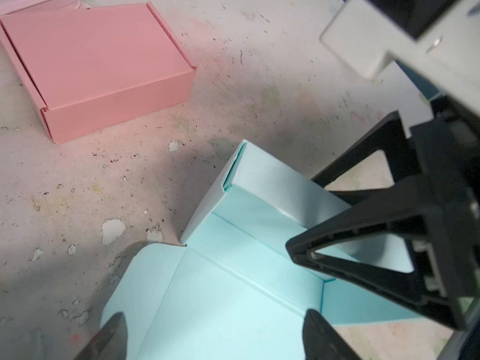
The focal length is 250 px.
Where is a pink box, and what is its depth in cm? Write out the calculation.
Pixel: (102, 63)
Endpoints: (22, 80), (170, 30)
Apparent size = √((170 - 22)² + (80 - 30)²) = 156 px
True size ≈ 15.5 cm
Depth = focal length × true size / apparent size = 250 × 15.5 / 156 = 24.8 cm
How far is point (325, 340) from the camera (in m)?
0.075
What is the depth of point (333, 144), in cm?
36.1
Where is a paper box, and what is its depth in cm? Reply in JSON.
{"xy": [213, 301], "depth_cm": 21.7}
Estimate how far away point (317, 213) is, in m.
0.159
